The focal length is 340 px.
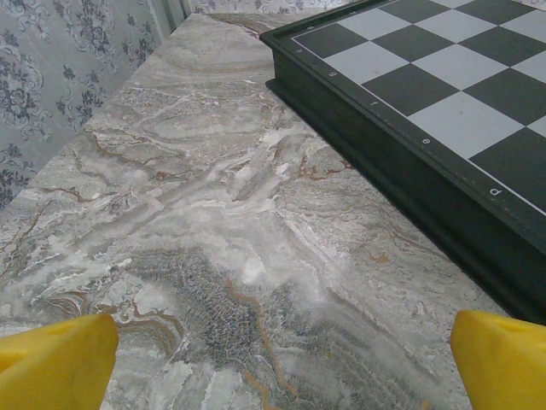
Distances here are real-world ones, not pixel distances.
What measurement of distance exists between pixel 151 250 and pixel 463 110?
187mm

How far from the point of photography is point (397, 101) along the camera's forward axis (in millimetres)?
187

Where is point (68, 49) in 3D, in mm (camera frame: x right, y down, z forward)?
(-196, -146, 311)

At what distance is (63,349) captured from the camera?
2.87 inches

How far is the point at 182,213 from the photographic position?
0.204 m

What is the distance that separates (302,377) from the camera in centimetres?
14.0

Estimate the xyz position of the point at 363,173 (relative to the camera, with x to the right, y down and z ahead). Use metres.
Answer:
(0.053, -0.019, 0.206)

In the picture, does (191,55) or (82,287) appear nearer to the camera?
(82,287)

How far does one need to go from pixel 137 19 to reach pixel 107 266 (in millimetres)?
335

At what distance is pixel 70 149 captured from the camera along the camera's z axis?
256 millimetres

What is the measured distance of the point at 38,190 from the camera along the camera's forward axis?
23.1cm

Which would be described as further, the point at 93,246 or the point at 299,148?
the point at 299,148

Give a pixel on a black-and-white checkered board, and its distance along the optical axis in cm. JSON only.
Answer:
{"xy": [427, 102], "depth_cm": 18.3}

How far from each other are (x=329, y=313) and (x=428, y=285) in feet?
0.163

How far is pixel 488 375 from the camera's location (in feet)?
0.253

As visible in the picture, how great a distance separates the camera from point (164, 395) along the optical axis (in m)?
0.141

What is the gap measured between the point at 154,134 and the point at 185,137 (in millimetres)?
27

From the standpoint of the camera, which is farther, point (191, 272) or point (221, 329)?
point (191, 272)
